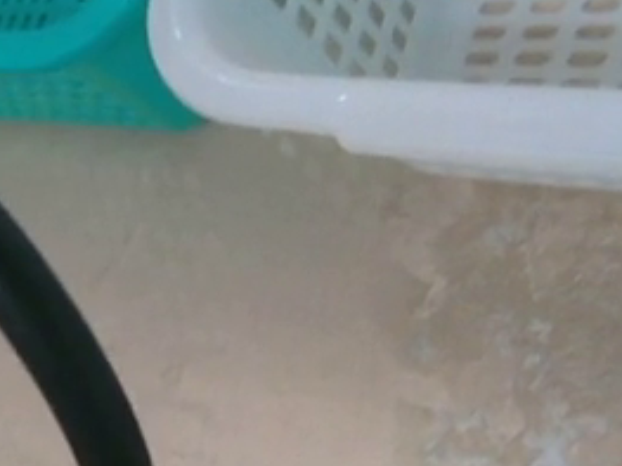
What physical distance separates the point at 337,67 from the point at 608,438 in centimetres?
12.8

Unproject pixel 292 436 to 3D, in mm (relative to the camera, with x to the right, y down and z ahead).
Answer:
(-6, 64, 291)

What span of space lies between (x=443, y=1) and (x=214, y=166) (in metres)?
0.10

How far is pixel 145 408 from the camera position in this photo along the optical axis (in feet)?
1.03

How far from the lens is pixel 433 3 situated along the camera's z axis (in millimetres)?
321

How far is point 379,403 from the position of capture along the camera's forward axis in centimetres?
28.6

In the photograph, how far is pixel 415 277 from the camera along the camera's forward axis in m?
0.30

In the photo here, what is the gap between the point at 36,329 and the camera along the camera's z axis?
0.218ft

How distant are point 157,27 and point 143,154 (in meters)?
0.13

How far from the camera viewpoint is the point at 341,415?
0.946 ft

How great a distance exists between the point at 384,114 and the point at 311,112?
17mm

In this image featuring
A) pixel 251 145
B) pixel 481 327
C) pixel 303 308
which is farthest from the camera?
pixel 251 145

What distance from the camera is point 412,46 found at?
0.31 meters

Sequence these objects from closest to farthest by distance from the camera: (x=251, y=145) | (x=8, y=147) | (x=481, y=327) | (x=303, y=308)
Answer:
1. (x=481, y=327)
2. (x=303, y=308)
3. (x=251, y=145)
4. (x=8, y=147)

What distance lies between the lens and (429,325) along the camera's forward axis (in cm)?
29.1

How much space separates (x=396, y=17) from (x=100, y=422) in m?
0.26

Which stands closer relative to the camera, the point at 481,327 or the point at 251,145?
the point at 481,327

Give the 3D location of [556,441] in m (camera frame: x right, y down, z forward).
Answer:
(0.066, 0.057, 0.265)

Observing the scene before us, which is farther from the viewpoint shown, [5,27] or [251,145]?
[5,27]

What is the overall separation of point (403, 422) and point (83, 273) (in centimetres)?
13.6

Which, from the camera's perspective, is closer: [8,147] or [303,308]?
[303,308]

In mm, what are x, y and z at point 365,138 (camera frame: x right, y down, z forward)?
(11, -19, 203)

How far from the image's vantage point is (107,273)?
34.2 cm
